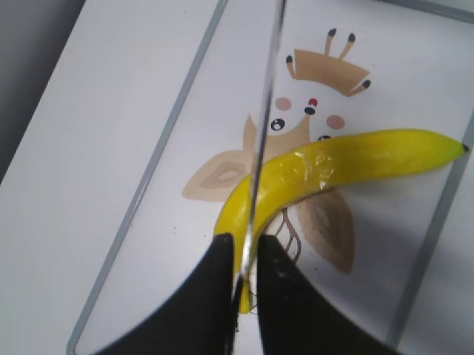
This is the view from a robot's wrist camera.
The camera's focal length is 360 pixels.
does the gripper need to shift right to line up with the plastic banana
Yes
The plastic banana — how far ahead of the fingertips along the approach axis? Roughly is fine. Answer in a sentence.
Projected onto the approach axis, the distance from the fingertips to the plastic banana comes to 13cm.
